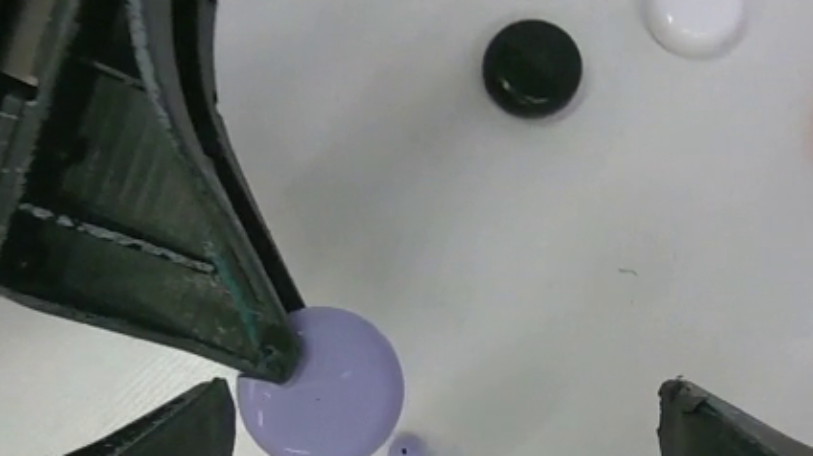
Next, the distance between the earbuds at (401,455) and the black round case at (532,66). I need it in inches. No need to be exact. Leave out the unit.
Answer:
8
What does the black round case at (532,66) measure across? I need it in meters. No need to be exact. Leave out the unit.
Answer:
0.05
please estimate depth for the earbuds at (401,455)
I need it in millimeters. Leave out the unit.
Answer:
335
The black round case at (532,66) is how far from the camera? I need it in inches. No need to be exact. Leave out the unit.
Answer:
14
